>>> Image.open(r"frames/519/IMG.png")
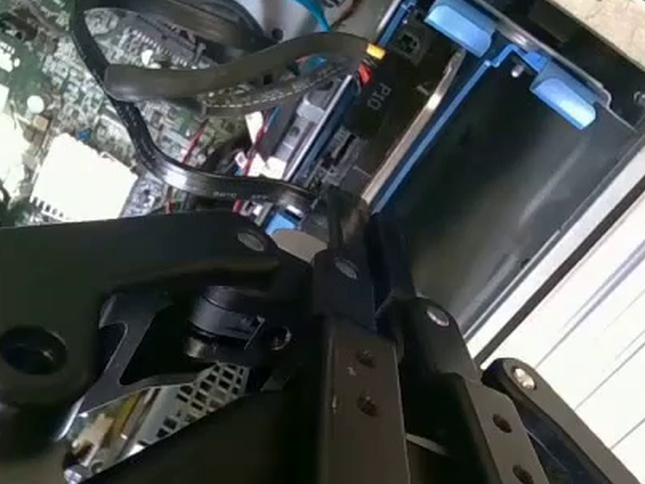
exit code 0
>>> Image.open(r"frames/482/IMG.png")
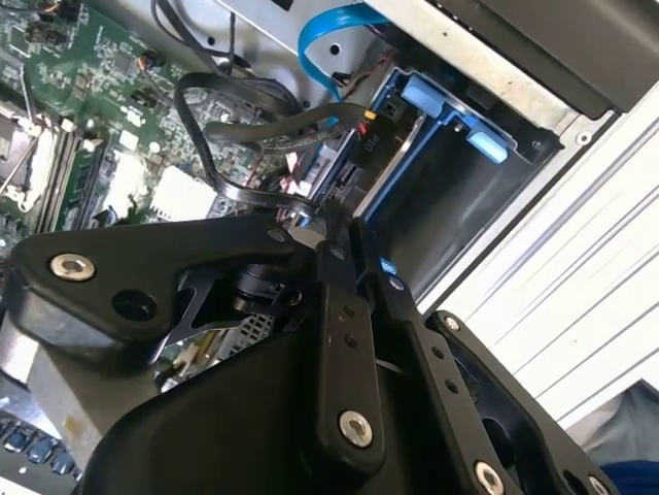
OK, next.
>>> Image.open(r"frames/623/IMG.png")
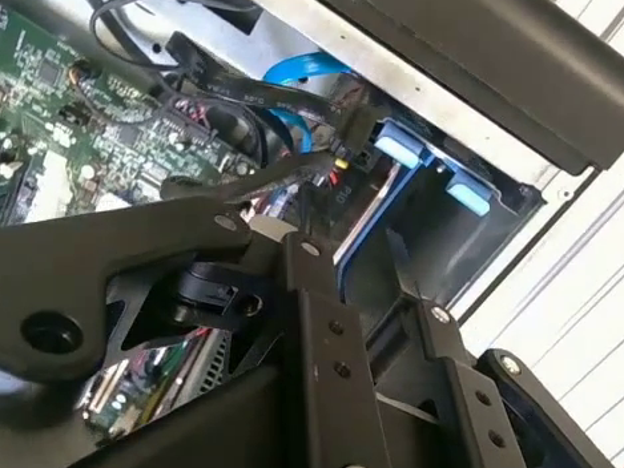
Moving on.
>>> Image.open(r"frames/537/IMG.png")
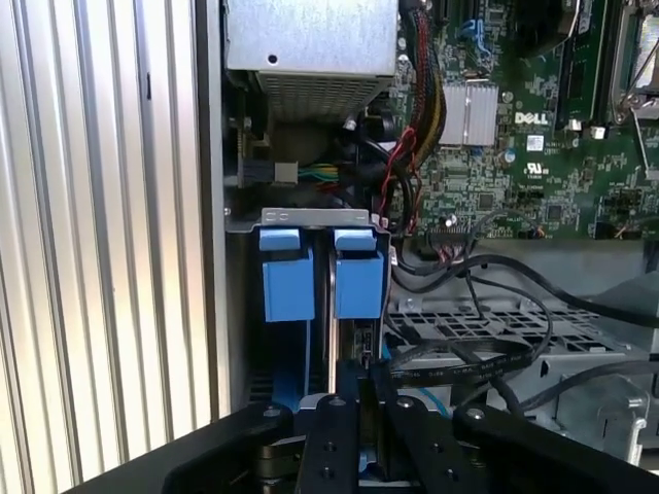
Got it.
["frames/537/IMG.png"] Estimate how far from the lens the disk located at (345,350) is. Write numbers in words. eighteen centimetres
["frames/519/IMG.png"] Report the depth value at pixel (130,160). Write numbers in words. thirty-three centimetres
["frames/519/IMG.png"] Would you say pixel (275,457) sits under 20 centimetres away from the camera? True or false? true
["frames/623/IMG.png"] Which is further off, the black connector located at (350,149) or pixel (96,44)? pixel (96,44)
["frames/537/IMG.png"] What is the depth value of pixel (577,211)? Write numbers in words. thirty-two centimetres
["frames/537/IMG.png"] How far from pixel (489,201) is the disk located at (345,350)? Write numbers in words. nineteen centimetres
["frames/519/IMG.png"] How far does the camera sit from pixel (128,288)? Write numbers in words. nine centimetres
